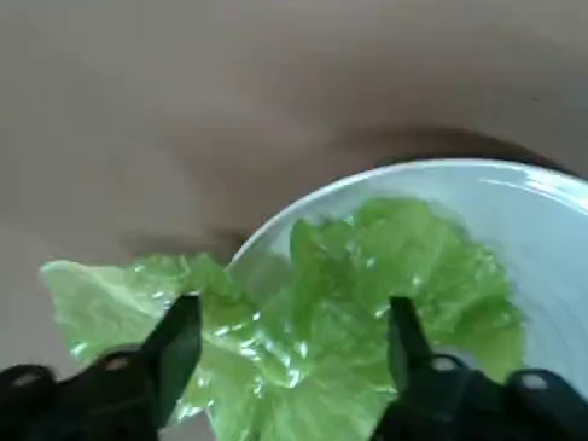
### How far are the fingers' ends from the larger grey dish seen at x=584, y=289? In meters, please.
0.09 m

